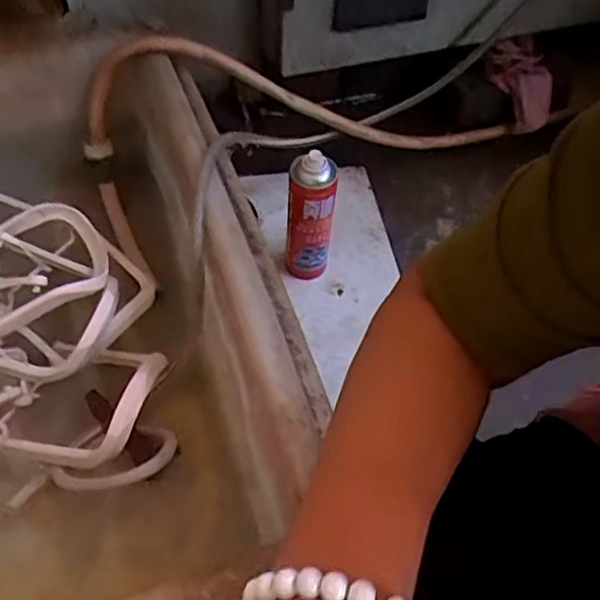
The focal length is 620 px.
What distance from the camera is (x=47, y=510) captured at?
29.71 inches

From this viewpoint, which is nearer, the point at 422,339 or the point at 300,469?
the point at 422,339

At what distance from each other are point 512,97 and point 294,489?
3.474ft

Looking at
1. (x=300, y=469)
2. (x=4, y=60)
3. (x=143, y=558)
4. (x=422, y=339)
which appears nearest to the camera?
(x=422, y=339)

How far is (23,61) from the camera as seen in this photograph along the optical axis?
920 mm

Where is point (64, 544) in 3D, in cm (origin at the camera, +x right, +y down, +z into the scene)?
(-28.3, 29.3, 74.5)

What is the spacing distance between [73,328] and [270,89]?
1.802ft

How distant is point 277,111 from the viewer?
130.9 centimetres

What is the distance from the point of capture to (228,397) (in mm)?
801

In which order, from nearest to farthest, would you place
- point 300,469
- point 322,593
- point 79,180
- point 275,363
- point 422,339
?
point 322,593 < point 422,339 < point 300,469 < point 275,363 < point 79,180

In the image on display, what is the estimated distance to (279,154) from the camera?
119.2 cm

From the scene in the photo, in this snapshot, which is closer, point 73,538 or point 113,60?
point 73,538

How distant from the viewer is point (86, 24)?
1007mm

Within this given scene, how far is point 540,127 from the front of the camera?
1274mm

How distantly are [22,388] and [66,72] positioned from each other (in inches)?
19.59

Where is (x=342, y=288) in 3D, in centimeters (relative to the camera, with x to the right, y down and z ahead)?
(7.2, -2.0, 103.8)

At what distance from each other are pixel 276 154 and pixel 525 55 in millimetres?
538

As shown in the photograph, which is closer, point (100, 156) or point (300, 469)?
point (300, 469)

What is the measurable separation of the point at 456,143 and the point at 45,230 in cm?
84.2

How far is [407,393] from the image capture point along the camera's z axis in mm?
312

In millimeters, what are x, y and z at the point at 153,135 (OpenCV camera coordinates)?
(-233, -262, 987)

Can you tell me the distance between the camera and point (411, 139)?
51.09 inches

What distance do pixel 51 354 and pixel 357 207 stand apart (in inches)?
24.80
